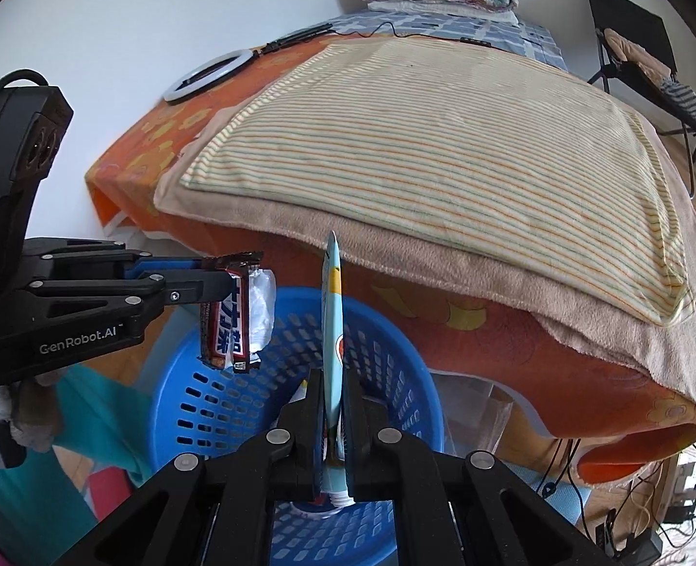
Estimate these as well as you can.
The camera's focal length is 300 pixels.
- the flattened pale-blue plastic tube seen at [333, 328] distance to camera: 11 cm
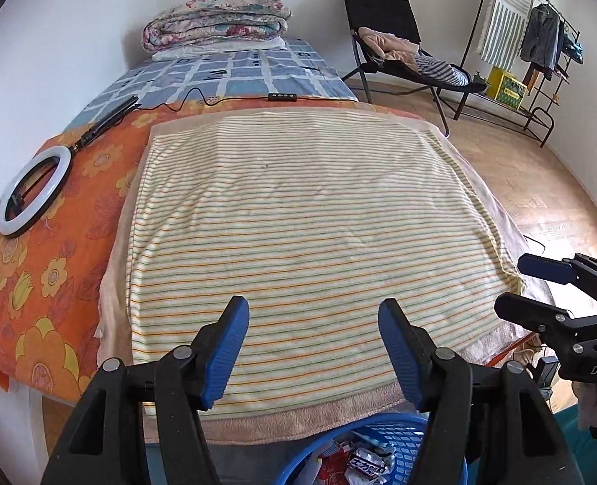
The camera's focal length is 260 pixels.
- the striped blanket seen at [302, 232] distance to camera: 31 cm
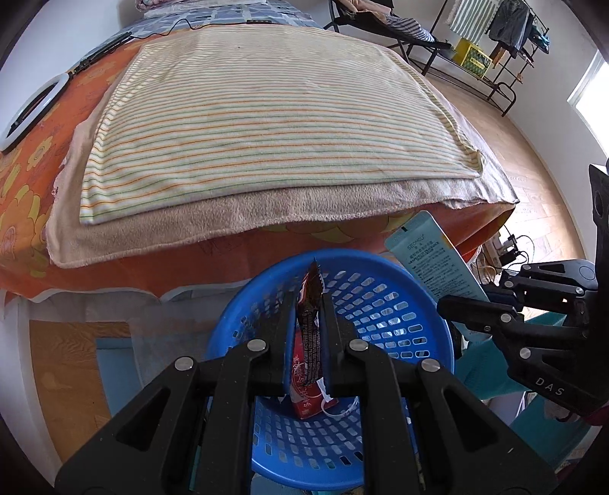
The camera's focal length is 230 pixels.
- the bed seen at [267, 114] distance to camera: 21 cm
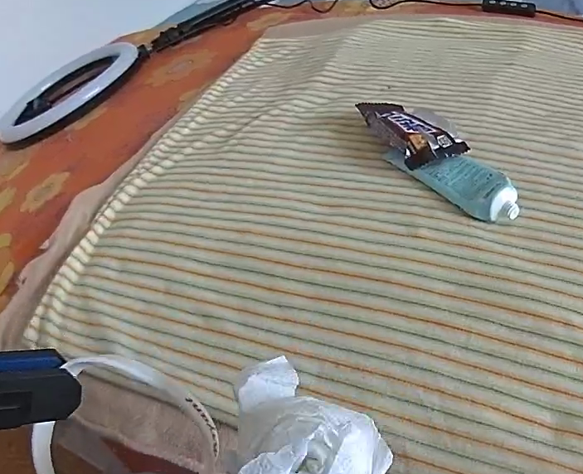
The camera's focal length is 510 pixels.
- the crumpled white tissue seen at [309, 462] distance to camera: 10 cm
